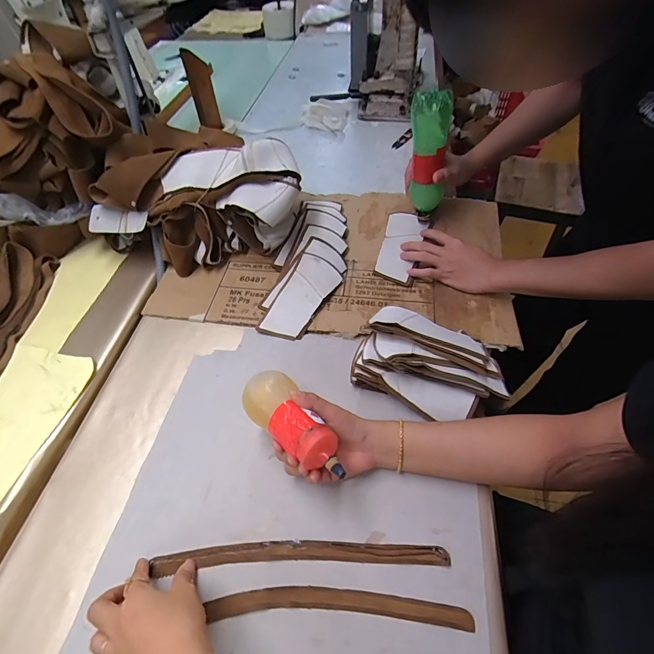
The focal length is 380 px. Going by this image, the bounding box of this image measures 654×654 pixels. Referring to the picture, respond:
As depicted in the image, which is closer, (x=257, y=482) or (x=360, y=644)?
(x=360, y=644)

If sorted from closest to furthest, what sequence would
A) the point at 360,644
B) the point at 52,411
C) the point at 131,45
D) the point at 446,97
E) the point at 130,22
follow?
1. the point at 360,644
2. the point at 52,411
3. the point at 446,97
4. the point at 130,22
5. the point at 131,45

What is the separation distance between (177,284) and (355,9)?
2.860ft

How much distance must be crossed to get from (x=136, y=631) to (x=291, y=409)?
8.80 inches

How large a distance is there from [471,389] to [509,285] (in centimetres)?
19.0

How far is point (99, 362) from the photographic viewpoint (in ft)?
1.876

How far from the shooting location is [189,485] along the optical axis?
18.01 inches

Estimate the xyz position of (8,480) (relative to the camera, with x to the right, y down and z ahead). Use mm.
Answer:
(-381, 183, 459)

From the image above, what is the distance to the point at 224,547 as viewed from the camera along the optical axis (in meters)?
0.417

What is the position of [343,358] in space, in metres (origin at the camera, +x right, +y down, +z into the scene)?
(0.024, 0.047, 0.569)

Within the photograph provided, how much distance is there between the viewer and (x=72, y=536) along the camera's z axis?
43.0 cm

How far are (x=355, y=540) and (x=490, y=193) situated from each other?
1.280 meters

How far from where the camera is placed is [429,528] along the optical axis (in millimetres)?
422

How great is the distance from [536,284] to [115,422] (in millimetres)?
611

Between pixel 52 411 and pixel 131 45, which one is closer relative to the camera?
pixel 52 411

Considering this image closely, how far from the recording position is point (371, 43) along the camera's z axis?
1.157 metres

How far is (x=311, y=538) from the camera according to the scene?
418mm

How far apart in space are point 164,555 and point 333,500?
19.0cm

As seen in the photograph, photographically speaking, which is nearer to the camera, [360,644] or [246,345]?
[360,644]

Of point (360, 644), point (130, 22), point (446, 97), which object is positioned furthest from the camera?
point (130, 22)

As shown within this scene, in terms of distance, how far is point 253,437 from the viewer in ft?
1.623

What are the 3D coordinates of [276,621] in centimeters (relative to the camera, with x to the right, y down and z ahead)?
(-4.9, 28.7, 37.5)

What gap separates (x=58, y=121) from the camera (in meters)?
0.586
